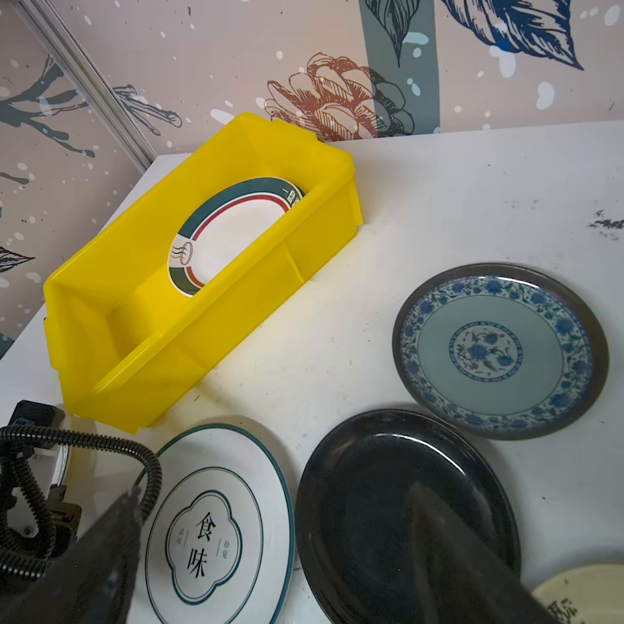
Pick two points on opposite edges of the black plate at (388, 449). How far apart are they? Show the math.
Real size ≈ 15.0 cm
Edge pixels: (301, 563), (490, 468)
Apparent size = √((490 − 301)² + (563 − 468)²) = 212 px
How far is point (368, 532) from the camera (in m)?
0.266
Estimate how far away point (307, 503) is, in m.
0.280
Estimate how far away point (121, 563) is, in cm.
8.3
